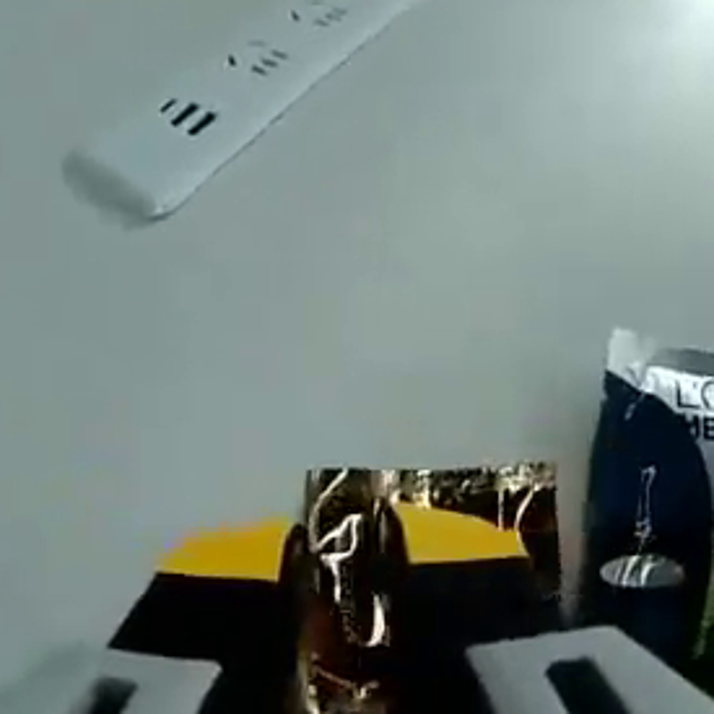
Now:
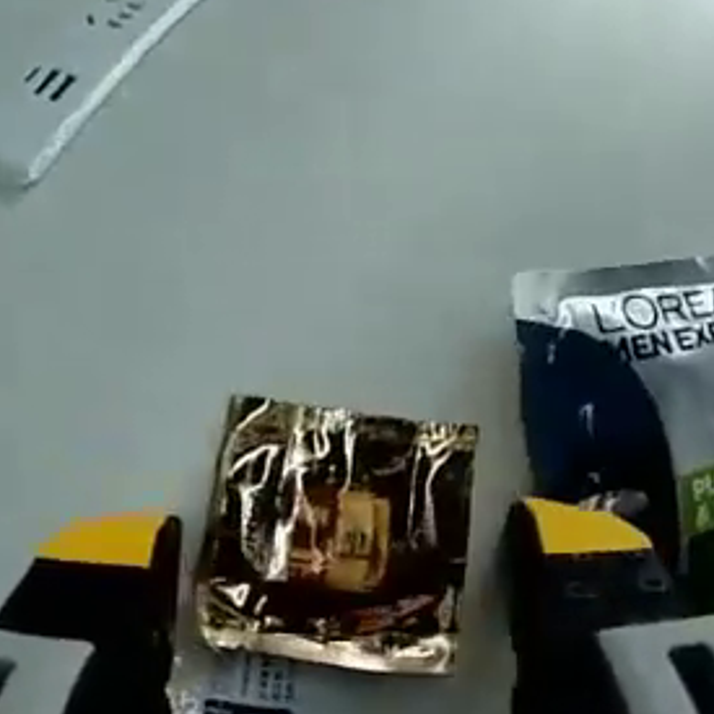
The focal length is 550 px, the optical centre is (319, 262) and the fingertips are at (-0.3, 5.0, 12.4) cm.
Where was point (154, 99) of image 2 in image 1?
[297, 152]
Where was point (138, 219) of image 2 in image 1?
[274, 268]
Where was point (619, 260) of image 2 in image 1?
[708, 349]
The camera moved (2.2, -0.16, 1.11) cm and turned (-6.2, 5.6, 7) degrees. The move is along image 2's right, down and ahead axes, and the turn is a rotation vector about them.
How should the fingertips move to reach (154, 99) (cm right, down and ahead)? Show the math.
Same point in image 1: (297, 152)
Lens distortion: too large to triangulate
Depth ~ 17.8 cm
Right of the camera ~ -5.7 cm
Down from the camera ~ -5.6 cm
From the fingertips = (right, down, depth) - fingertips = (-5.7, -5.6, 17.8) - (-0.3, 5.0, 12.4) = (-5.4, -10.6, 5.4) cm
Is that point where the fingertips would close? no
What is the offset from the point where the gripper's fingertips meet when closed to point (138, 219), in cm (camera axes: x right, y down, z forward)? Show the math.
Same point in image 1: (274, 268)
Lens distortion: too large to triangulate
Depth ~ 15.8 cm
Right of the camera ~ -5.4 cm
Down from the camera ~ -1.3 cm
From the fingertips = (right, down, depth) - fingertips = (-5.4, -1.3, 15.8) - (-0.3, 5.0, 12.4) = (-5.1, -6.3, 3.4) cm
Is that point where the fingertips would close? no
